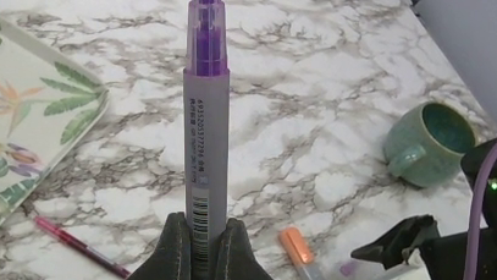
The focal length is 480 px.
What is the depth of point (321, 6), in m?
0.830
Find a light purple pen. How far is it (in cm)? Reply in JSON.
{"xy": [206, 75], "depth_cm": 10.9}
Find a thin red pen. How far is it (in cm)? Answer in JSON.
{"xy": [44, 224], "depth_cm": 45.2}
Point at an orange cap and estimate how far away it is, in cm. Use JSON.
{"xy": [291, 239], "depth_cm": 52.5}
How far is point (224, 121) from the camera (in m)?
0.116
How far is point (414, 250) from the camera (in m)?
0.420
